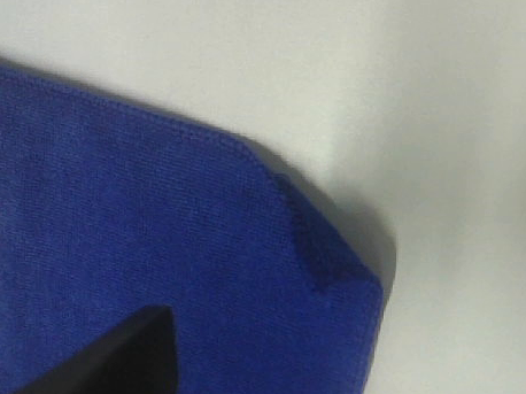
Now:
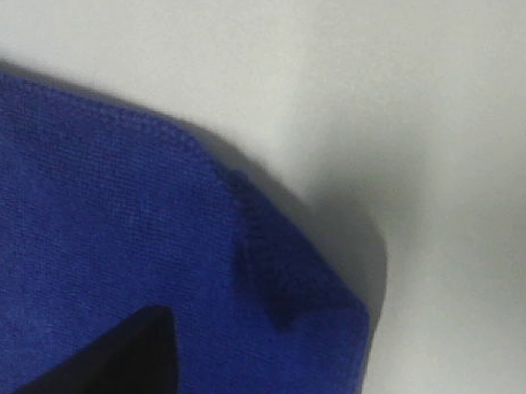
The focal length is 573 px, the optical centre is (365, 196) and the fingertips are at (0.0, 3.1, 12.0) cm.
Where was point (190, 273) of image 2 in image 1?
[237, 258]
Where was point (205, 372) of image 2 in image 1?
[243, 343]
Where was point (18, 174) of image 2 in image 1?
[96, 176]
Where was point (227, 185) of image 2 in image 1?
[275, 183]
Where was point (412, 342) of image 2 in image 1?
[418, 314]
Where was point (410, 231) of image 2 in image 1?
[419, 222]
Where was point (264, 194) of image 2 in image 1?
[303, 192]
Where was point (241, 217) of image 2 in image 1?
[286, 208]
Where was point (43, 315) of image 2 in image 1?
[105, 297]
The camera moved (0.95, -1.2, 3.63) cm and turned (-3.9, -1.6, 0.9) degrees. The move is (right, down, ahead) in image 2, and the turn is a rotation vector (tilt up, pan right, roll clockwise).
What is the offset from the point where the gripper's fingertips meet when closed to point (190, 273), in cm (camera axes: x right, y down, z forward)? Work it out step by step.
In image 1: (237, 258)
Lens distortion: small
With the camera's turn undone = (237, 258) rotated by (3.9, 1.6, -0.9) degrees = (255, 220)
Parallax in x = 255 - 190 = 65 px
Pixels from centre = 255 - 365 = -110 px
Depth = (focal length * move right - pixels from centre * move ahead) / parallax = (573 * 0.95 - (-110) * 3.63) / 65 = (544.35 - (-399.3)) / 65 = 943.65 / 65 = 14.5 cm
Right of the camera = (x - centre x) * depth / focal length = (190 - 365) * 14.5 / 573 = -4.4 cm
Down from the camera = (y - centre y) * depth / focal length = (273 - 196) * 14.5 / 573 = 1.9 cm
From the fingertips = (right, down, depth) - fingertips = (-4.4, 1.9, 14.5) - (0.0, 3.1, 12.0) = (-4.4, -1.2, 2.5) cm
If I closed now, would that point be between the fingertips? no
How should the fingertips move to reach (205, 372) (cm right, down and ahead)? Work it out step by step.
In image 1: (243, 343)
Lens distortion: small
With the camera's turn undone = (243, 343) rotated by (3.9, 1.6, -0.9) degrees = (263, 303)
Parallax in y = 303 - 372 = -69 px
Pixels from centre = 303 - 196 = 107 px
Depth = (focal length * move down - pixels from centre * move ahead) / parallax = (573 * (-1.2) - 107 * 3.63) / (-69) = (-687.6 - 388.41) / (-69) = -1076.01 / (-69) = 15.6 cm
Right of the camera = (x - centre x) * depth / focal length = (205 - 365) * 15.6 / 573 = -4.4 cm
Down from the camera = (y - centre y) * depth / focal length = (372 - 196) * 15.6 / 573 = 4.8 cm
From the fingertips = (right, down, depth) - fingertips = (-4.4, 4.8, 15.6) - (0.0, 3.1, 12.0) = (-4.4, 1.7, 3.6) cm
If I closed now, would that point be between the fingertips? no
